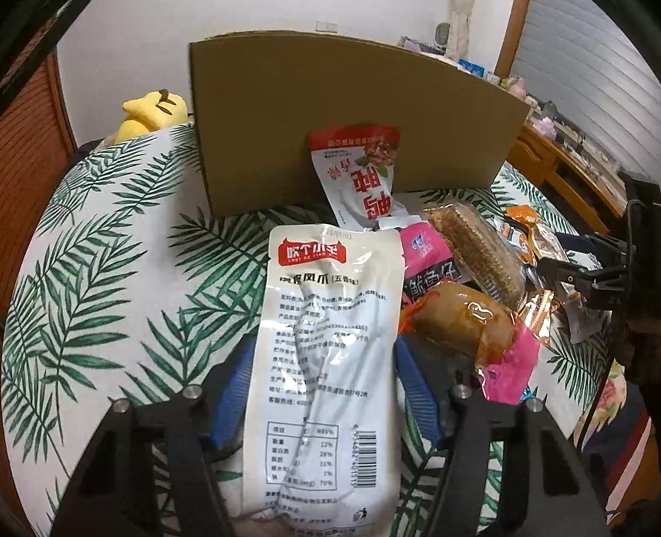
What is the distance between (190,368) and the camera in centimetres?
11.1

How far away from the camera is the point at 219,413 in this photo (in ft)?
0.21

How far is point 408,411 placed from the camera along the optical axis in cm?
11.2

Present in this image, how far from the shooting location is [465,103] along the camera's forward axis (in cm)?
15.9

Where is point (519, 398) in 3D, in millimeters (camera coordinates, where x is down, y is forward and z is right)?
(62, 91, 91)

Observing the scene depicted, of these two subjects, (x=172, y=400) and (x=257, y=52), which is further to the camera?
(x=257, y=52)

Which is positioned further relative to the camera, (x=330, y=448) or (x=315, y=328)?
(x=315, y=328)

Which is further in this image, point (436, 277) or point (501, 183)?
point (501, 183)

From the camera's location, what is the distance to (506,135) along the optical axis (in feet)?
0.67

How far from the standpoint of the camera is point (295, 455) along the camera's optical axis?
0.260ft

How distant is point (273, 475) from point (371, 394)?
0.172ft

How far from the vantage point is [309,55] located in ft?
0.34

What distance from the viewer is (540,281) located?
16.5cm

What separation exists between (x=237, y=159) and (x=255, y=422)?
0.469ft

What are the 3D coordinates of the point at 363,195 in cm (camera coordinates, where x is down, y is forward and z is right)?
(-4.9, 17.1, 2.2)

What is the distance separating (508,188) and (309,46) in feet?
1.06

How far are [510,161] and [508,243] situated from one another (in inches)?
55.24
